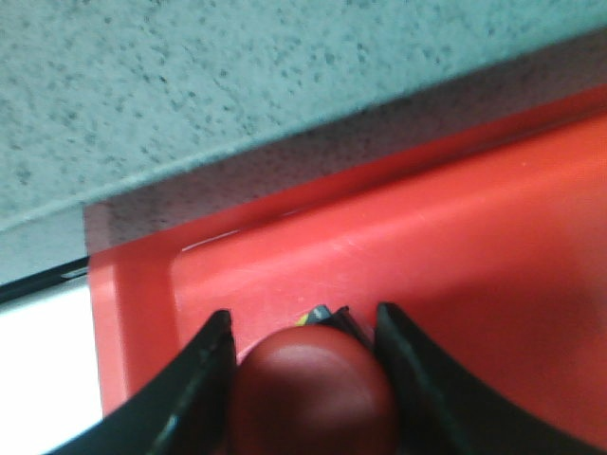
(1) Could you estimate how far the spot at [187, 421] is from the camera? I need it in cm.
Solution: Estimated at 7.0 centimetres.
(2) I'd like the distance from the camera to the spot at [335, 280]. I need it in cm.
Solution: The camera is 20.5 centimetres from the spot at [335, 280].
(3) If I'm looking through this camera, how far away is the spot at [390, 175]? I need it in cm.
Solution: Around 19.6 centimetres.
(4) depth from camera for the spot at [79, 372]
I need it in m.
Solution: Maybe 0.225 metres.
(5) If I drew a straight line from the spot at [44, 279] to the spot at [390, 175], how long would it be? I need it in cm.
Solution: I'd say 17.9 centimetres.
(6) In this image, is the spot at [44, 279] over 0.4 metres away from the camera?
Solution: No.
